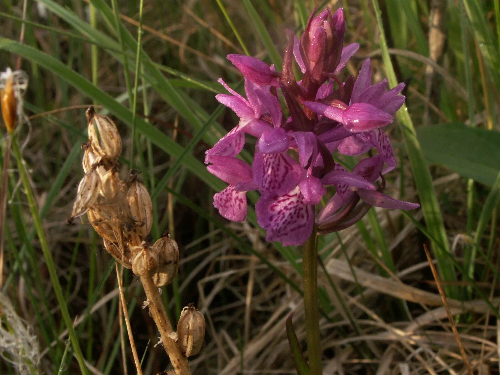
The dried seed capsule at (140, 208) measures 0.5 cm across.
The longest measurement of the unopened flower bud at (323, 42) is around 1.6 cm.
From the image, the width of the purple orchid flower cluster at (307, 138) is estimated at 4.3 cm.
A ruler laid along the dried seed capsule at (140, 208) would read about 1.3 cm.
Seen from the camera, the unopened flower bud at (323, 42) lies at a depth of 19.2 cm.
